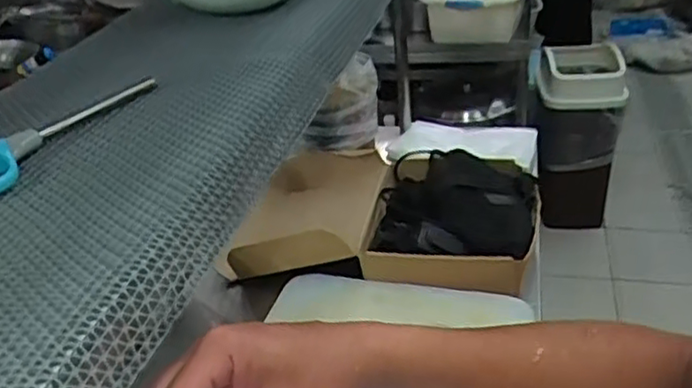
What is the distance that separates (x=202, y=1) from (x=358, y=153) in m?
0.47

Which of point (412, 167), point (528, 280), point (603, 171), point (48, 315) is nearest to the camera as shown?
point (48, 315)

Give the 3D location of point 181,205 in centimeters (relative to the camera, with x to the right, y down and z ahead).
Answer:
(-19.6, 1.3, 79.7)

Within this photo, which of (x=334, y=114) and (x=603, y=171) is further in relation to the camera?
(x=603, y=171)

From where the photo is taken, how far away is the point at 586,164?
2250mm

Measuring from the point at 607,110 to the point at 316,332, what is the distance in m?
2.03

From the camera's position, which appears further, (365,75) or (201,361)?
(365,75)

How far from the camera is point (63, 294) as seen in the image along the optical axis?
65.1cm

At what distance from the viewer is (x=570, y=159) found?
2.19 metres

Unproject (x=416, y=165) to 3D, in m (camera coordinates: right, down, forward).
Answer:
(0.115, -0.047, 1.103)

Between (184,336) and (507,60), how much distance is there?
5.009 ft

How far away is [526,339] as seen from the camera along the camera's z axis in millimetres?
420

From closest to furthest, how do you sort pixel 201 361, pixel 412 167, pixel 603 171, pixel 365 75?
pixel 201 361
pixel 412 167
pixel 365 75
pixel 603 171

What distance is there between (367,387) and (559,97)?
1.78m

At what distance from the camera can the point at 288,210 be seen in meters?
1.18

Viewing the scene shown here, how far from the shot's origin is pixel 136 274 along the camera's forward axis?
0.69m

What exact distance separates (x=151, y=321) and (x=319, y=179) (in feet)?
1.56

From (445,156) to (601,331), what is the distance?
0.64 meters

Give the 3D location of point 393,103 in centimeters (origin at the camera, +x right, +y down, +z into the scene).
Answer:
(15.5, -29.7, 220.5)

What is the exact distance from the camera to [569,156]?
2.19m

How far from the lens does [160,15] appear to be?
78.1 cm

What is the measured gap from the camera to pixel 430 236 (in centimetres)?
92.5

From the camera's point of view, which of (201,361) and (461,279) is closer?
(201,361)
